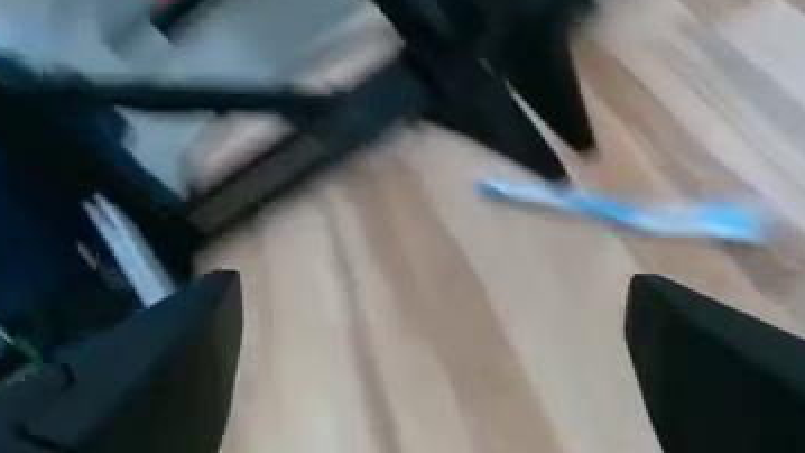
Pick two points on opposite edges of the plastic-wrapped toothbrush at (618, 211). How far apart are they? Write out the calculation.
Real size ≈ 15.4 cm
Edges: (515, 203), (765, 224)
Size in pixels = √((765 - 515)² + (224 - 203)²) = 251 px
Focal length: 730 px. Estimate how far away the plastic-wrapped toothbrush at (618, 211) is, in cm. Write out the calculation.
Distance = focal length · real size / size in pixels = 730 · 15.4 / 251 = 44.8 cm
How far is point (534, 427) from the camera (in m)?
0.41
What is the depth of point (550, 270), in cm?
45.8
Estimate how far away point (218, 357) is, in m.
0.09
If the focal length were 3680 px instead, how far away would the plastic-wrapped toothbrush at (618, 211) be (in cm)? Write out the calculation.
Distance = focal length · real size / size in pixels = 3680 · 15.4 / 251 = 225.8 cm
